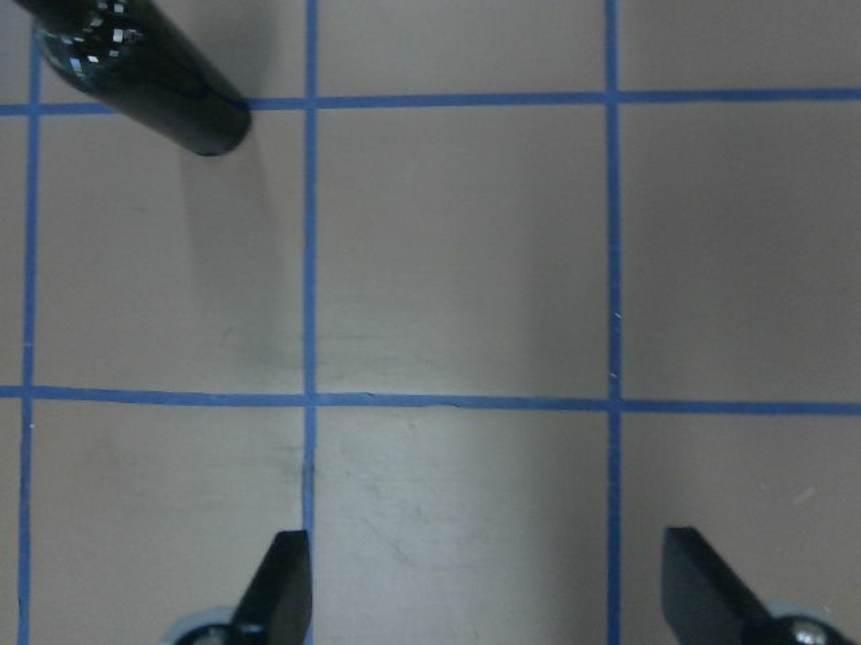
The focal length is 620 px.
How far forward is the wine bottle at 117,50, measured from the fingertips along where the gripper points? 8 inches along the approach axis.
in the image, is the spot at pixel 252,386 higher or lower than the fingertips In the image, the spot at pixel 252,386 appears higher than the fingertips.
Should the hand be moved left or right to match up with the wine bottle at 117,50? Pretty sure it's left.
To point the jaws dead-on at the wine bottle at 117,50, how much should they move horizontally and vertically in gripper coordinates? It's 7 inches to the left and 7 inches up in the gripper's frame.
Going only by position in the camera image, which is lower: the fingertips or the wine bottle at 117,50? The fingertips are lower in the camera image.
